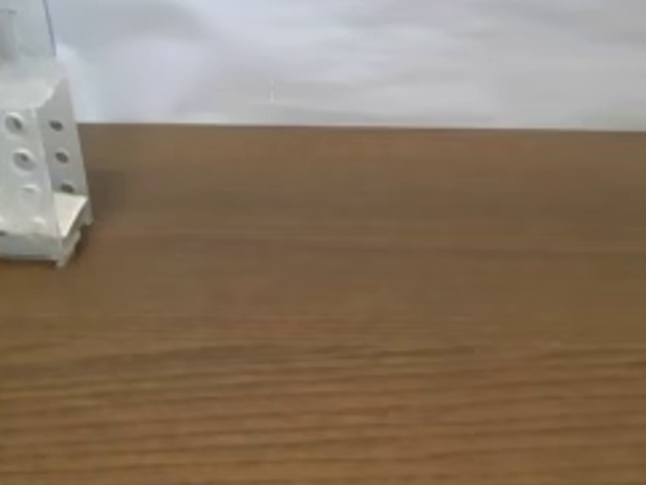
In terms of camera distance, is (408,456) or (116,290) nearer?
(408,456)

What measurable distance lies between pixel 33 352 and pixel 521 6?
1.243ft

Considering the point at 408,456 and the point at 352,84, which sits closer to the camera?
the point at 408,456

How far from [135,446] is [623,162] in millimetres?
382

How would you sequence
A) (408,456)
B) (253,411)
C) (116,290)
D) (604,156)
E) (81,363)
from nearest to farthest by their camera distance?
(408,456) < (253,411) < (81,363) < (116,290) < (604,156)

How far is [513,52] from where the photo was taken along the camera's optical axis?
600 mm

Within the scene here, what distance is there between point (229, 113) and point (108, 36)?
0.094 m

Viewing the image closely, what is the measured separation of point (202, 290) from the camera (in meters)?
0.453

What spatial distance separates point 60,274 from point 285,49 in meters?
0.232

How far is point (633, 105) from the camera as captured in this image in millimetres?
616

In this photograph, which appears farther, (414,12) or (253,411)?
(414,12)

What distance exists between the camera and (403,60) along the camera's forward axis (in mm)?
608

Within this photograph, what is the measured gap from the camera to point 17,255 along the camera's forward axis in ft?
1.566

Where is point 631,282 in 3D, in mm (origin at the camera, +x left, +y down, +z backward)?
(-165, 21, -455)

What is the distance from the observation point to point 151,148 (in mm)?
601

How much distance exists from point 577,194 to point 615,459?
0.769 feet

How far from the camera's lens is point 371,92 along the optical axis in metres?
0.620

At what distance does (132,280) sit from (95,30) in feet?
0.732

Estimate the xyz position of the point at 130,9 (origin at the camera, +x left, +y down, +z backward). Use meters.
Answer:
(0.126, -0.154, -0.599)

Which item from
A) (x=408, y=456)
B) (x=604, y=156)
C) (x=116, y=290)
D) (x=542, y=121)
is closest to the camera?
(x=408, y=456)

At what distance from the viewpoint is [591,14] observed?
58.4 cm

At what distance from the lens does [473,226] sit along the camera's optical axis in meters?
0.507

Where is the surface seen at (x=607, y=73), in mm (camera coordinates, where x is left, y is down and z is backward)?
(-199, -118, -604)
